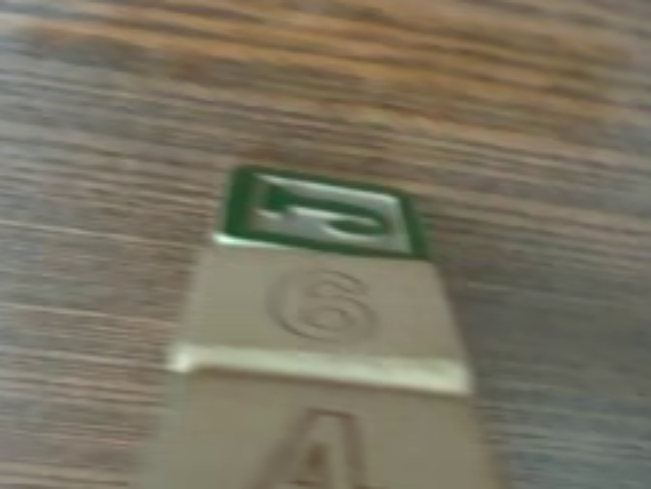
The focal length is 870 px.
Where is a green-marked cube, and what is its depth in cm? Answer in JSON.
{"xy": [304, 211], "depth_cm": 12.9}
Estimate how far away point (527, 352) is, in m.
0.158
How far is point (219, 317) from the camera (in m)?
0.097
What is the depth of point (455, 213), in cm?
14.6
